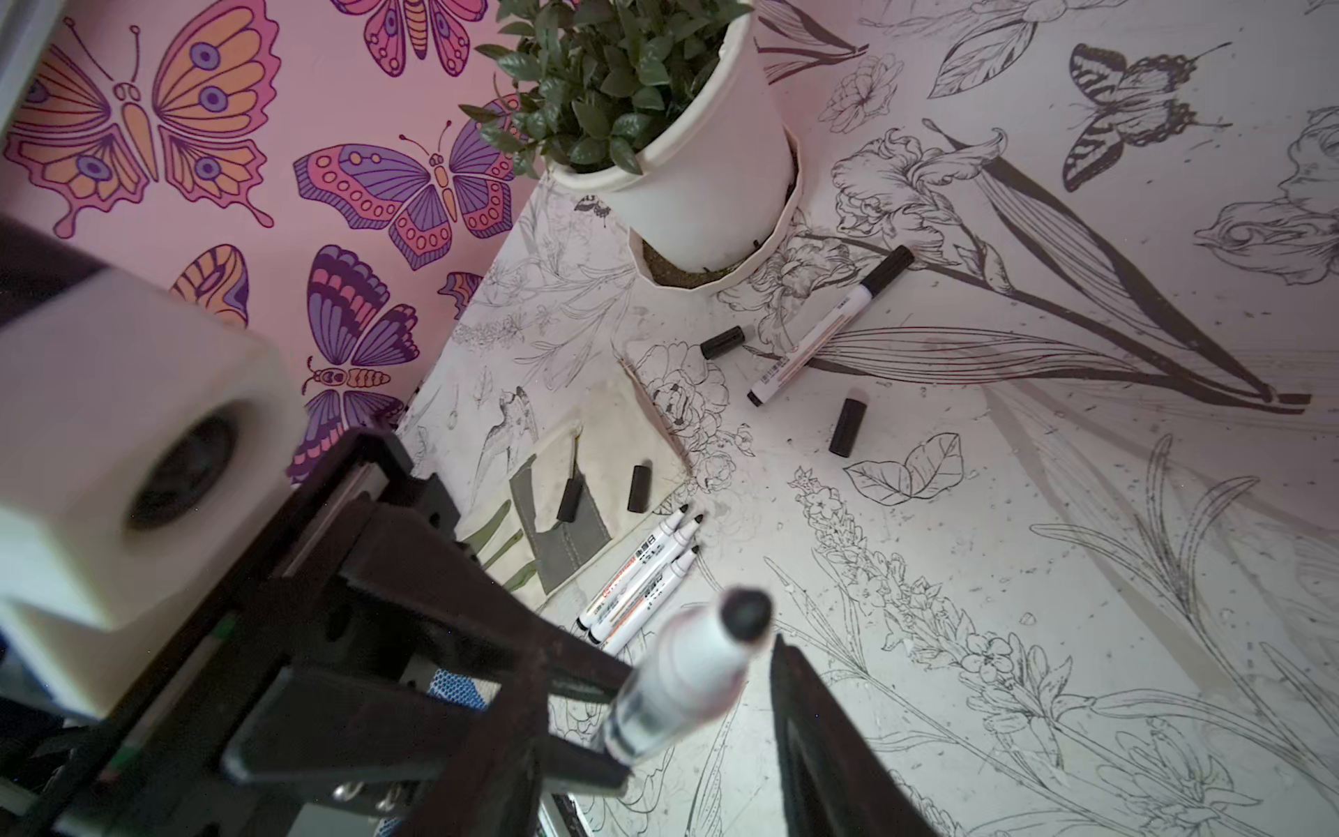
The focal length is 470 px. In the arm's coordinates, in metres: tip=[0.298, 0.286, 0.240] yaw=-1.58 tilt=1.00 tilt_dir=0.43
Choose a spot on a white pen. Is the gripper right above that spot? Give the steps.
White pen: pixel (657, 538)
Going straight down, the gripper lands at: (872, 638)
Gap right in the picture ≈ -0.138 m
Gap up in the picture ≈ 0.063 m
Picture right, in the arm's axes = (cos(yaw), sin(yaw)) = (cos(-1.58), sin(-1.58)) = (-0.009, -1.000)
Picture up, in the arm's axes = (-sin(yaw), cos(yaw)) = (1.000, -0.009)
Move = gap right × picture right + gap up × picture up = -0.138 × (-0.009, -1.000) + 0.063 × (1.000, -0.009) = (0.064, 0.137) m
Goal = tip + move = (0.298, 0.286) + (0.064, 0.137) = (0.362, 0.423) m
Distance to move = √(0.064² + 0.137²) = 0.151 m
Lined up (within 0.02 m)? 0.151 ≥ 0.02, so no
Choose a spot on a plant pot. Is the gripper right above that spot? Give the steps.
Plant pot: pixel (704, 199)
Going straight down, the gripper lands at: (872, 638)
Gap right in the picture ≈ -0.046 m
Gap up in the picture ≈ 0.257 m
Picture right, in the arm's axes = (cos(yaw), sin(yaw)) = (cos(-1.58), sin(-1.58)) = (-0.009, -1.000)
Picture up, in the arm's axes = (-sin(yaw), cos(yaw)) = (1.000, -0.009)
Move = gap right × picture right + gap up × picture up = -0.046 × (-0.009, -1.000) + 0.257 × (1.000, -0.009) = (0.257, 0.044) m
Goal = tip + move = (0.298, 0.286) + (0.257, 0.044) = (0.555, 0.330) m
Distance to move = √(0.257² + 0.044²) = 0.261 m
Lined up (within 0.02 m)? 0.261 ≥ 0.02, so no
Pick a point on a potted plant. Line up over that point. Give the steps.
Potted plant: pixel (648, 120)
Going straight down, the gripper lands at: (872, 638)
Gap right in the picture ≈ -0.049 m
Gap up in the picture ≈ 0.262 m
Picture right, in the arm's axes = (cos(yaw), sin(yaw)) = (cos(-1.58), sin(-1.58)) = (-0.009, -1.000)
Picture up, in the arm's axes = (-sin(yaw), cos(yaw)) = (1.000, -0.009)
Move = gap right × picture right + gap up × picture up = -0.049 × (-0.009, -1.000) + 0.262 × (1.000, -0.009) = (0.262, 0.047) m
Goal = tip + move = (0.298, 0.286) + (0.262, 0.047) = (0.560, 0.333) m
Distance to move = √(0.262² + 0.047²) = 0.266 m
Lined up before moving (within 0.02 m)? 0.266 ≥ 0.02, so no
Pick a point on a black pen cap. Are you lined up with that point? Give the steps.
Black pen cap: pixel (899, 259)
Going straight down, the gripper lands at: (872, 638)
Gap right in the picture ≈ 0.057 m
Gap up in the picture ≈ 0.215 m
Picture right, in the arm's axes = (cos(yaw), sin(yaw)) = (cos(-1.58), sin(-1.58)) = (-0.009, -1.000)
Picture up, in the arm's axes = (-sin(yaw), cos(yaw)) = (1.000, -0.009)
Move = gap right × picture right + gap up × picture up = 0.057 × (-0.009, -1.000) + 0.215 × (1.000, -0.009) = (0.214, -0.059) m
Goal = tip + move = (0.298, 0.286) + (0.214, -0.059) = (0.512, 0.227) m
Distance to move = √(0.214² + (-0.059)²) = 0.222 m
Lined up (within 0.02 m)? 0.222 ≥ 0.02, so no
